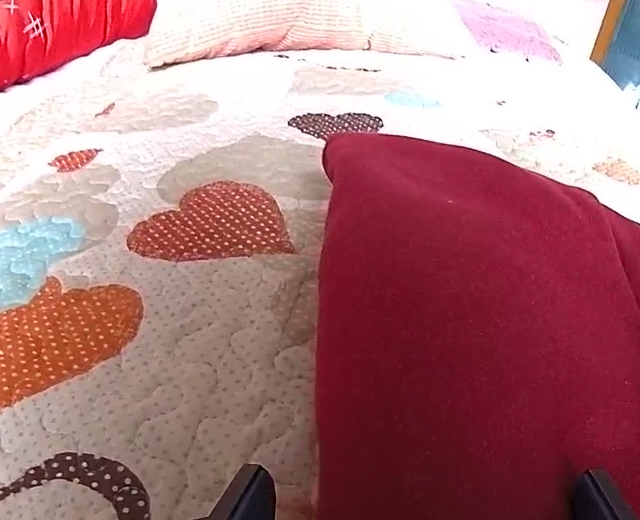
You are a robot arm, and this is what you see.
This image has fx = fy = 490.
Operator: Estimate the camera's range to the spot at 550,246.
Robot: 6.9 inches
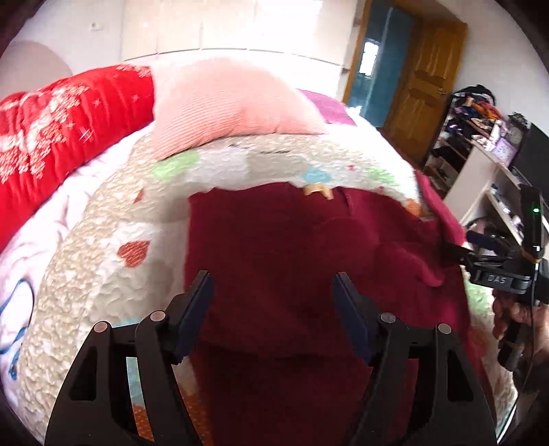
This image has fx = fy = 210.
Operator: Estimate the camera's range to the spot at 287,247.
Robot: 9.7 inches
